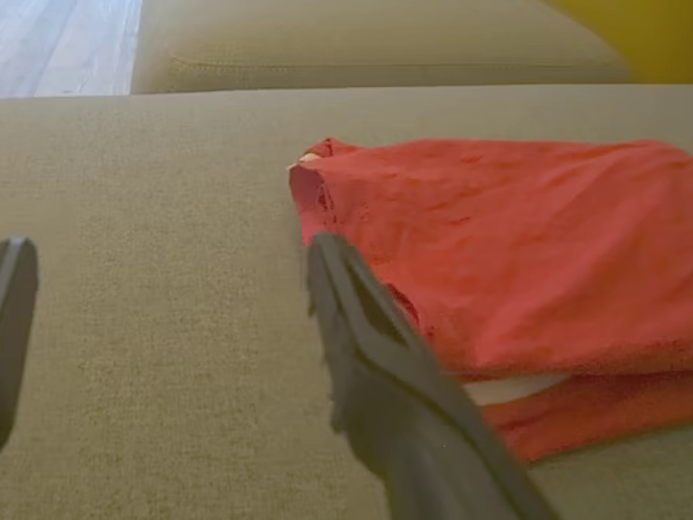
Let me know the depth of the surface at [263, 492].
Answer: 24.8 cm
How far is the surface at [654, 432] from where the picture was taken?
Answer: 30.0 cm
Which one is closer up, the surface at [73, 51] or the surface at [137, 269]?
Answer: the surface at [137, 269]
